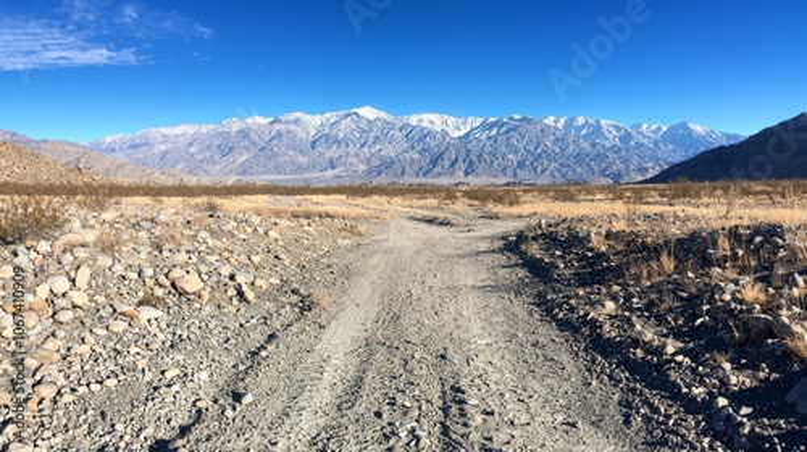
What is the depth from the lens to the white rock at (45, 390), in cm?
551.2
